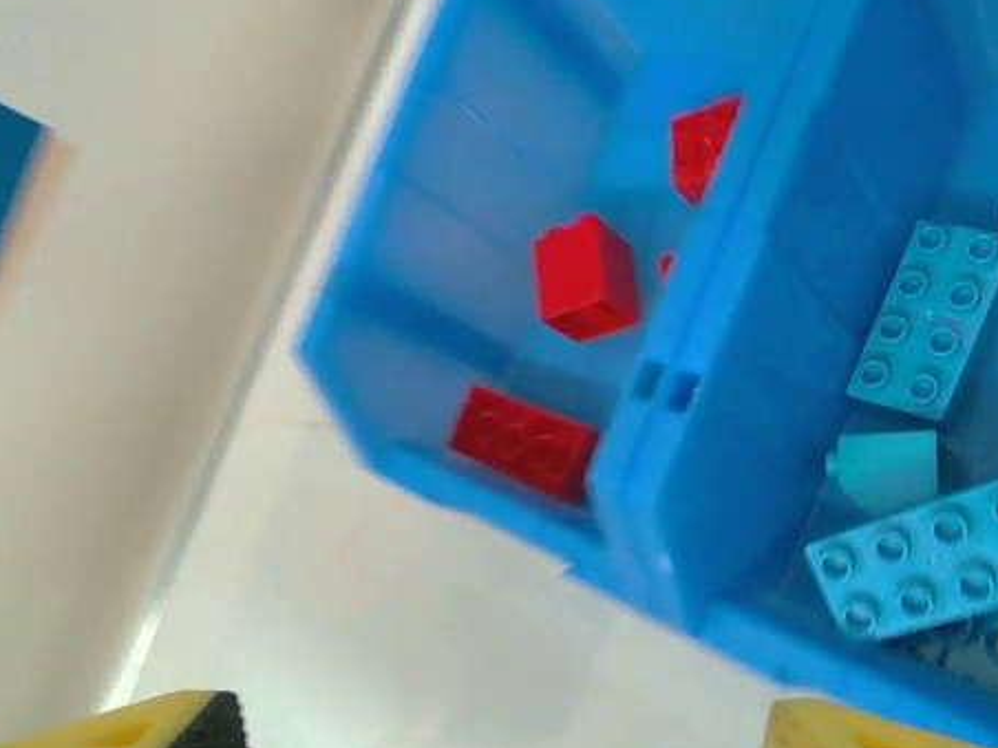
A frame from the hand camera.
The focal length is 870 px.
(1) If you widened the canvas to add room next to the small teal-blue plastic lego brick near (950, 274) on the side away from the long red plastic brick near (539, 446), which edge would you extend, left or right?
Solution: right
(2) If the long red plastic brick near (539, 446) were shoved straight toward the small teal-blue plastic lego brick near (950, 274), which way would it slide in the camera's view, right or left?
Solution: right
(3) Which of the small teal-blue plastic lego brick near (950, 274) or the long red plastic brick near (539, 446) survives longer if the picture is cropped upward from its bottom?
Solution: the small teal-blue plastic lego brick
